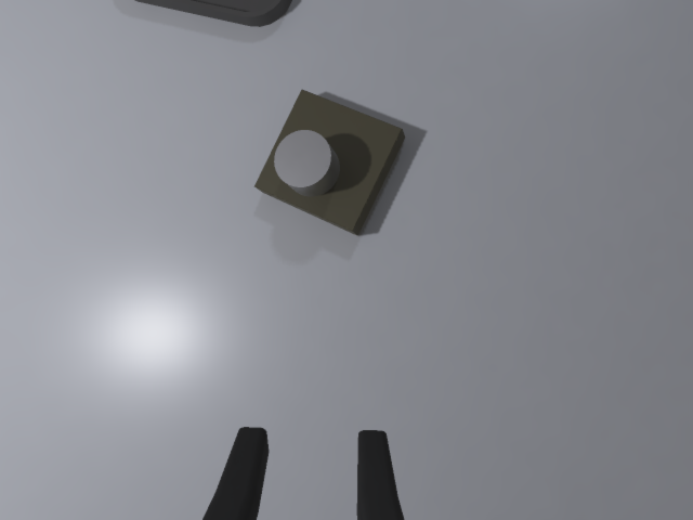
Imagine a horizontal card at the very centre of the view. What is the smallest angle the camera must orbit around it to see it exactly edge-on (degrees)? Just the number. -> 75
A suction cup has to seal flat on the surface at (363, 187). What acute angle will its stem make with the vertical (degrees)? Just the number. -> 0
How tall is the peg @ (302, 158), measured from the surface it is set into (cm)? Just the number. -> 2
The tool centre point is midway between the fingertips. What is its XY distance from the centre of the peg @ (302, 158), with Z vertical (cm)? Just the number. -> 13
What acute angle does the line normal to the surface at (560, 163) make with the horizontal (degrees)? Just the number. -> 90
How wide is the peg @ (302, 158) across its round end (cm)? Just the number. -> 3
